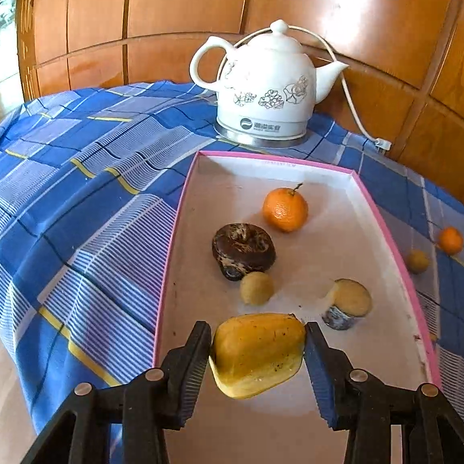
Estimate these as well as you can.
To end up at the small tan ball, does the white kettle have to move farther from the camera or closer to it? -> closer
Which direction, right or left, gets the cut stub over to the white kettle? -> left
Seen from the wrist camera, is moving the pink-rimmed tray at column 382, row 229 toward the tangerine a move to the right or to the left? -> left
